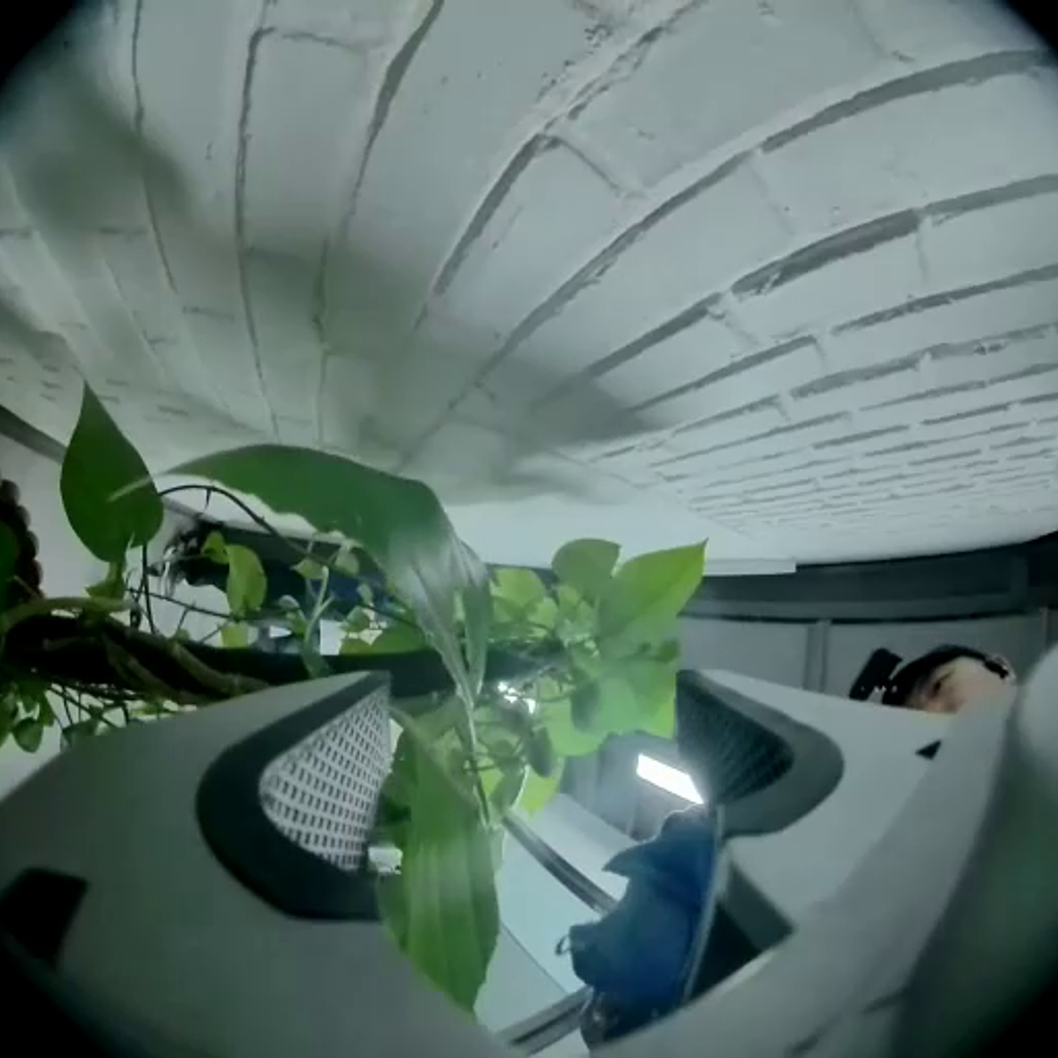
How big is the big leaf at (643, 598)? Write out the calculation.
Actual size ≈ 18.2 cm
Opposite edges: (607, 654), (676, 549)
Size in pixels = √((676 − 607)² + (654 − 549)²) = 126 px
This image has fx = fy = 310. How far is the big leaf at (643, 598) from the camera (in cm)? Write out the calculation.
Distance = focal length × actual size / size in pixels = 310 × 18.2 / 126 = 44.8 cm
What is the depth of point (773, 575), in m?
1.974
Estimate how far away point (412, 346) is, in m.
0.222
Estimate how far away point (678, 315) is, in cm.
17.6
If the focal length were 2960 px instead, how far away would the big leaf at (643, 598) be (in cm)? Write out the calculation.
Distance = focal length × actual size / size in pixels = 2960 × 18.2 / 126 = 427.6 cm
